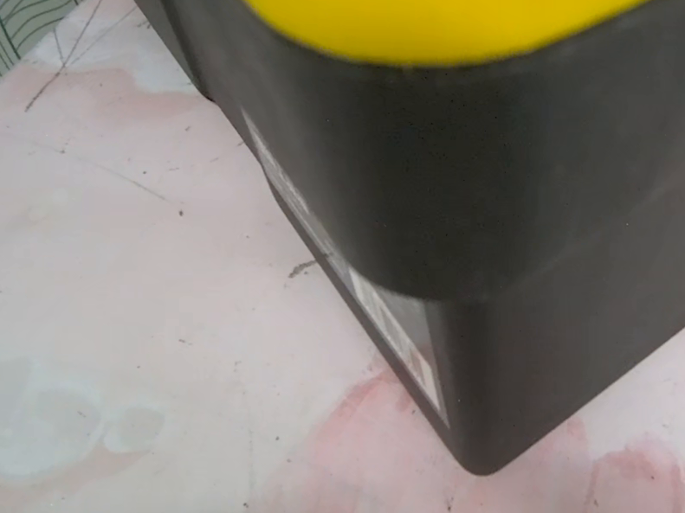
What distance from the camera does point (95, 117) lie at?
321 millimetres

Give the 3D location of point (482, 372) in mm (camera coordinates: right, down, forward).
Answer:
(27, 21, 111)

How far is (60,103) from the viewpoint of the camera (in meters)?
0.337

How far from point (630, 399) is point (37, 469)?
0.553 feet

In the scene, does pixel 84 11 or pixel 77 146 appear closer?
pixel 77 146

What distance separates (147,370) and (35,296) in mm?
59

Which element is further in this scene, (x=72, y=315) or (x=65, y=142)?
(x=65, y=142)

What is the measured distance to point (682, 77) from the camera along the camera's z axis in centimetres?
6.4

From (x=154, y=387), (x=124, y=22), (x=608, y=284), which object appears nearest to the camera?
(x=608, y=284)

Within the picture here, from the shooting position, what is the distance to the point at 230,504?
0.546ft

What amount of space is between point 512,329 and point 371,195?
0.050 metres

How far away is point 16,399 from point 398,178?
18.5 centimetres

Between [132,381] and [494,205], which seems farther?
[132,381]

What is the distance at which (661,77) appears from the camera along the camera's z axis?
0.202ft

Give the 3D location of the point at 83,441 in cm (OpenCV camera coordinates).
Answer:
(-7.1, 5.1, 19.3)

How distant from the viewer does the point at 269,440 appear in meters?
0.176

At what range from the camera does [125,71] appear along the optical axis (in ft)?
1.137

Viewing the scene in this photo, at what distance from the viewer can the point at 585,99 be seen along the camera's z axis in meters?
0.058

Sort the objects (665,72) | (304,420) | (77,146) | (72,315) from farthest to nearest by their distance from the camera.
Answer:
1. (77,146)
2. (72,315)
3. (304,420)
4. (665,72)

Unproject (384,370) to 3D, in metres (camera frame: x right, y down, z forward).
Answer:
(0.013, 0.033, 0.181)

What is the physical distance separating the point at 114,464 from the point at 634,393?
5.88 inches

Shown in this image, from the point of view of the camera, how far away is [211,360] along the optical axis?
202 millimetres

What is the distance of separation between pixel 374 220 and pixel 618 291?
7.5cm
